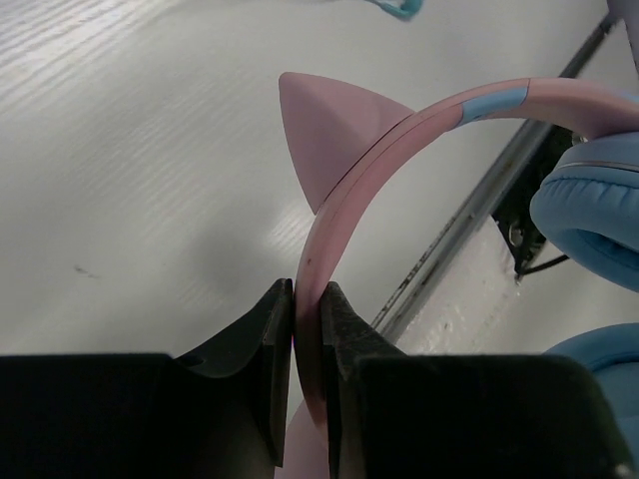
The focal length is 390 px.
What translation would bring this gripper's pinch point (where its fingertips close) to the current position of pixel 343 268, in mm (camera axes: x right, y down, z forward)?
(23, 3, 161)

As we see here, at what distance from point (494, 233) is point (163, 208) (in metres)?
0.33

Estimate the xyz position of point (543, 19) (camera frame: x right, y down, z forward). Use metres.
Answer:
(0.251, -0.256, 0.438)

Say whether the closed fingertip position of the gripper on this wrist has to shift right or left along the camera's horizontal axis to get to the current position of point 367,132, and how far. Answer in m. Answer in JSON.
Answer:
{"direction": "right", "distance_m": 0.020}

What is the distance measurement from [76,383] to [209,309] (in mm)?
229

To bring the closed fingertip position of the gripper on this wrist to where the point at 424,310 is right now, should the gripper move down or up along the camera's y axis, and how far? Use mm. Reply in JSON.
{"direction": "down", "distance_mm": 45}

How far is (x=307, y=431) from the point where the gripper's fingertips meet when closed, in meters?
0.06

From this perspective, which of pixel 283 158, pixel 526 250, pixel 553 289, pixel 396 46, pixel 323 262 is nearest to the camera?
pixel 323 262

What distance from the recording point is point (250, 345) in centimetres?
8.5

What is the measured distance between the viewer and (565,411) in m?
0.03

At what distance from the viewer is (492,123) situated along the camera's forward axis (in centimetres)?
40.2

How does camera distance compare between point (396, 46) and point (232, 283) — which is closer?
point (232, 283)

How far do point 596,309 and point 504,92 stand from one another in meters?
0.58

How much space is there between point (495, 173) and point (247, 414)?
411 millimetres

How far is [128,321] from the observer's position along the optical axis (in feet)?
0.74

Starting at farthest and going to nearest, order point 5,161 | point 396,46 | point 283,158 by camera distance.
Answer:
point 396,46
point 283,158
point 5,161

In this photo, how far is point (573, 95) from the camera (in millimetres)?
127

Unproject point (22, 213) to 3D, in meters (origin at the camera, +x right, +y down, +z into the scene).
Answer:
(-0.152, -0.016, 0.196)

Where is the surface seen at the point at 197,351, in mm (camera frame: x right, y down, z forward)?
(-26, 23, 82)

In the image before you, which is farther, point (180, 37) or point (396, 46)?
point (396, 46)

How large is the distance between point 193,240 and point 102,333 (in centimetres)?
7.3

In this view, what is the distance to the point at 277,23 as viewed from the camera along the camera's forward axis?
0.26 m

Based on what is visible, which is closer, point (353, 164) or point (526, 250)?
point (353, 164)

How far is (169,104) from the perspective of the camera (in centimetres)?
23.0

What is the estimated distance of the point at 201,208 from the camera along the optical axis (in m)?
0.24

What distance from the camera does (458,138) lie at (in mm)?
374

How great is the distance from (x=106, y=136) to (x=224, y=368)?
0.20 meters
